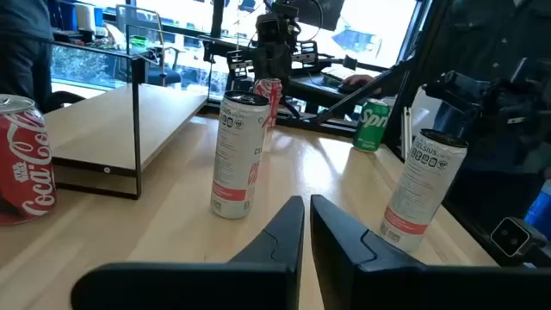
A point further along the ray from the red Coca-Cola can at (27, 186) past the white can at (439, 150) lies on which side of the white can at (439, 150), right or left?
right
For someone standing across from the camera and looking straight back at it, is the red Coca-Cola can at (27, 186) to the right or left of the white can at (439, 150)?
right
